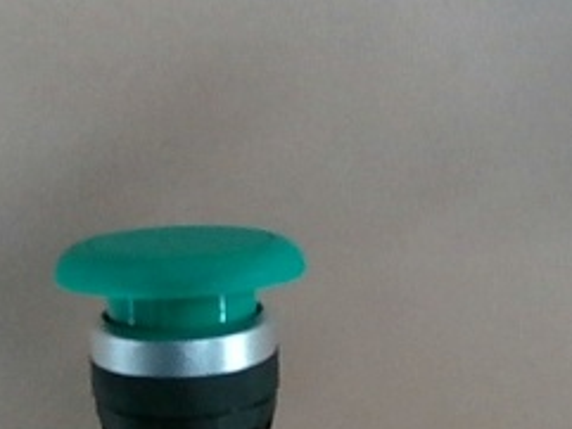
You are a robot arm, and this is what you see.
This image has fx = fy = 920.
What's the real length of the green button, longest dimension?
0.036 meters
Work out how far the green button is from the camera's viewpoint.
0.137 meters
